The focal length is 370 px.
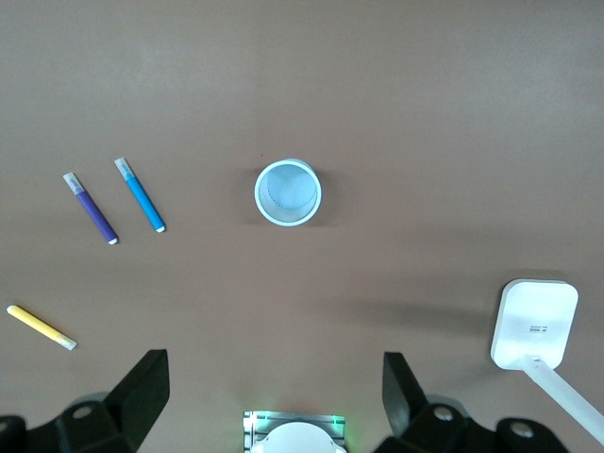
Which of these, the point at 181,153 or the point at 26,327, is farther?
the point at 26,327

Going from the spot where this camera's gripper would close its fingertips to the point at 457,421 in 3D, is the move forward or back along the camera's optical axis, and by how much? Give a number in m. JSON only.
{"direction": "back", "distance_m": 0.063}

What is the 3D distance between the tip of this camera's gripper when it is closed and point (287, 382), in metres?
0.57

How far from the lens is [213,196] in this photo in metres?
0.60

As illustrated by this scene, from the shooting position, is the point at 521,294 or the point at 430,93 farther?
the point at 521,294

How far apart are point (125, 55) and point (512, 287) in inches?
28.41

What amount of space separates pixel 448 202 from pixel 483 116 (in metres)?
0.14

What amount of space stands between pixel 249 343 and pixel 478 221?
0.45m

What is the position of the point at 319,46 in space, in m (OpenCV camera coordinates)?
(0.022, -0.267, 0.534)

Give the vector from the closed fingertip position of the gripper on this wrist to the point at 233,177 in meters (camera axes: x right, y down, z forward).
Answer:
(-0.103, -0.140, 0.425)

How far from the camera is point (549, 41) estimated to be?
1.716ft

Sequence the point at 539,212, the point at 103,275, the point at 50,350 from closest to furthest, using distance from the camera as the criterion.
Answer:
the point at 539,212
the point at 103,275
the point at 50,350

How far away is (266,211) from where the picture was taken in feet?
1.68

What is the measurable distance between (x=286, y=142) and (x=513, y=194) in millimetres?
373

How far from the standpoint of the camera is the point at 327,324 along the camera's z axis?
2.142 feet

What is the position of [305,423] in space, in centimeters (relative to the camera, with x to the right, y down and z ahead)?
(0.2, 37.3, 69.3)

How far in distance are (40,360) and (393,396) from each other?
79.9cm

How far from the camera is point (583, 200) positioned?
22.90 inches

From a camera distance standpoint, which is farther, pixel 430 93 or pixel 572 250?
pixel 572 250

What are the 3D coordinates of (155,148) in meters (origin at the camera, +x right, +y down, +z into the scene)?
(-0.238, -0.127, 0.580)

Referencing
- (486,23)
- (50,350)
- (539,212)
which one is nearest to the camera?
(486,23)

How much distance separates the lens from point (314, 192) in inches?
22.54

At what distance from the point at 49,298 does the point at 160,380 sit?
2.159 ft

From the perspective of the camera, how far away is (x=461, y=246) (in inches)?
23.95

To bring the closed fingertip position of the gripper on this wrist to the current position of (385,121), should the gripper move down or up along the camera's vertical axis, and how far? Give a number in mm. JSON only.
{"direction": "up", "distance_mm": 223}

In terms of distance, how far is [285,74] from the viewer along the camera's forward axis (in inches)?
21.48

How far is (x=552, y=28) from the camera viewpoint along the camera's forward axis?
519mm
